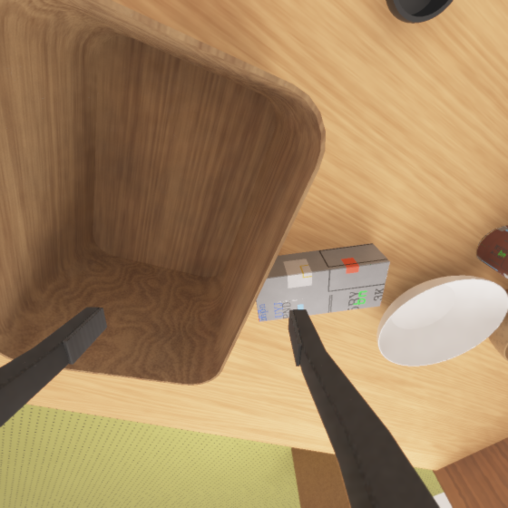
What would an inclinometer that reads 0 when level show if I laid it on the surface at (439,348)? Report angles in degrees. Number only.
53
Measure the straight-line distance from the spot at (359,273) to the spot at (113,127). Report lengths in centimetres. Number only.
27.1
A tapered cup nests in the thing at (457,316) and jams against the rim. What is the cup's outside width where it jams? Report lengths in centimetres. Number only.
15.8
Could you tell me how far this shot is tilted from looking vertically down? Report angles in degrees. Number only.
33
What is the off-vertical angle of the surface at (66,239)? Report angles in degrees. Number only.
0
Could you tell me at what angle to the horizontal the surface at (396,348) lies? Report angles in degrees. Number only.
46
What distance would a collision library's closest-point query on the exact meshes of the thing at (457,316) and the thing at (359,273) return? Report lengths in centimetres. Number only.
2.0
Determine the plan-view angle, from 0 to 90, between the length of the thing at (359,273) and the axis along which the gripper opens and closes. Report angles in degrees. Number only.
7
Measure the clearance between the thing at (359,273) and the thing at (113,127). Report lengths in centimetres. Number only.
2.4
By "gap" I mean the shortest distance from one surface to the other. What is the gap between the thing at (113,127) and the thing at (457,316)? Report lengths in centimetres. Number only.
20.2
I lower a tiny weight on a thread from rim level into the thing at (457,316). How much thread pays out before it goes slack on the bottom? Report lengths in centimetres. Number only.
3.7
